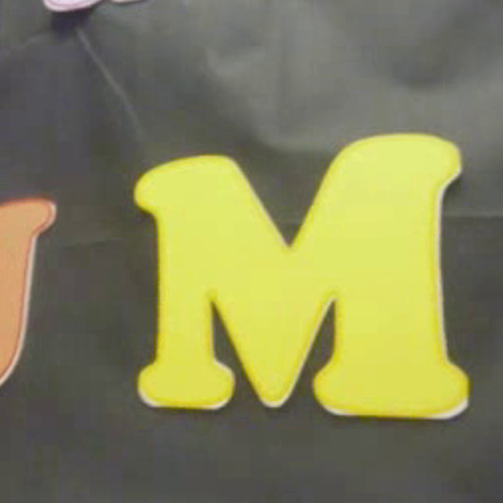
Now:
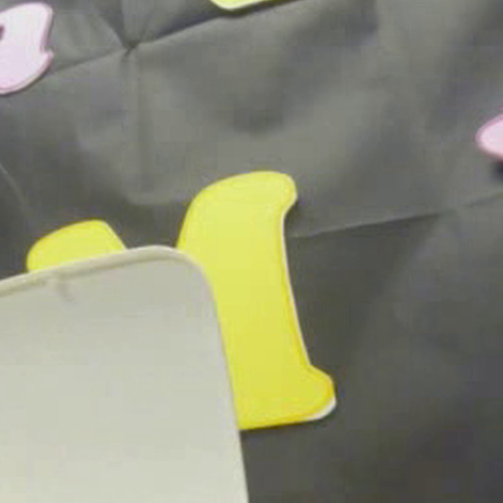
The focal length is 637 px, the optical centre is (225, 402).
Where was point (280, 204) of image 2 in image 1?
[440, 175]
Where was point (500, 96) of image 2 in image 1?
out of view
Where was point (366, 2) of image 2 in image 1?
out of view
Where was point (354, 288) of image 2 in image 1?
out of view
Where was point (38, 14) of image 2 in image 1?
out of view
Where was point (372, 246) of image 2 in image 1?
out of view
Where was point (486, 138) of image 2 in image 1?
out of view
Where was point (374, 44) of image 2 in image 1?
out of view
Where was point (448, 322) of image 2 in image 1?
out of view
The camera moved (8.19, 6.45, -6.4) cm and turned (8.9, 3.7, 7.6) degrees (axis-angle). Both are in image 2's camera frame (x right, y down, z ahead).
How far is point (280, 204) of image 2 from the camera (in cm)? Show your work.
Same point in image 1: (440, 175)
Lens distortion: too large to triangulate
Depth ≈ 67.4 cm
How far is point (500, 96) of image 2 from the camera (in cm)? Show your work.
Same point in image 1: out of view, so can't triangulate
Depth ≈ 56.7 cm
